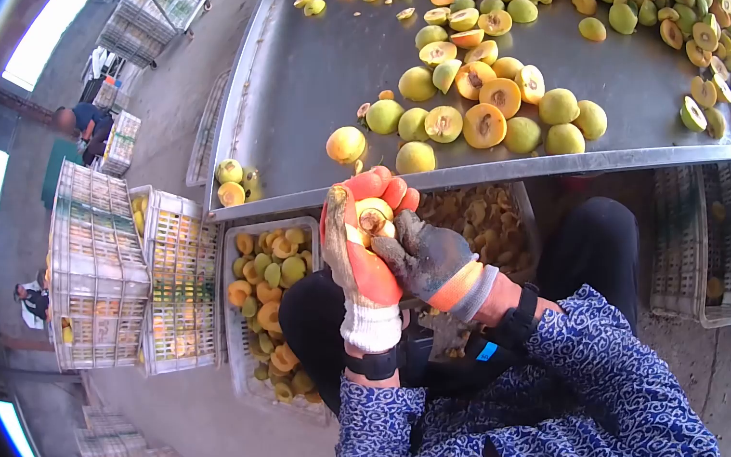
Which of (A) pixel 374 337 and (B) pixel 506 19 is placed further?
(B) pixel 506 19

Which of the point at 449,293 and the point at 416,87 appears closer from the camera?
the point at 449,293

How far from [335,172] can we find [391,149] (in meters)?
0.117

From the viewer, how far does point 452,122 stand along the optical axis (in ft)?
1.371

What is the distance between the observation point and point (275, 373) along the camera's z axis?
29.44 inches

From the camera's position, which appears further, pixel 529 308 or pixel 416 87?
pixel 416 87

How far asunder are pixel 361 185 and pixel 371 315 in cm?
13.7

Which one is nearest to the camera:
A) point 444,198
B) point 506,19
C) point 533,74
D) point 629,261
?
point 629,261

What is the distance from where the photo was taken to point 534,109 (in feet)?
1.269

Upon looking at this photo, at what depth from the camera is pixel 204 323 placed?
0.783 meters

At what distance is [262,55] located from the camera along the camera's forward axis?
2.328ft

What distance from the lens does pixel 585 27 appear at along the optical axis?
339 millimetres

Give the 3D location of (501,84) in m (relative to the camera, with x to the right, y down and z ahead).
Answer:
(0.201, -0.221, 0.380)

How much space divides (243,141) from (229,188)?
0.143 m

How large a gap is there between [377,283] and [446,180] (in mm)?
180

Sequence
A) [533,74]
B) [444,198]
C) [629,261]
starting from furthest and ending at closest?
[444,198] > [533,74] > [629,261]

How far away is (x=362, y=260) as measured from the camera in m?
0.293

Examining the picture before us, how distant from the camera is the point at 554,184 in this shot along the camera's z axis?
665mm

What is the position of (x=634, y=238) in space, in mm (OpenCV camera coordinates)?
(316, 17, 244)

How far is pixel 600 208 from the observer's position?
0.267 meters

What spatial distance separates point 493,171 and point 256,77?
0.672 m

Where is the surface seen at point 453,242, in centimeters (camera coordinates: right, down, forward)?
(9.4, 1.5, 30.7)

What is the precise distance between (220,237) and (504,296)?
2.645 feet
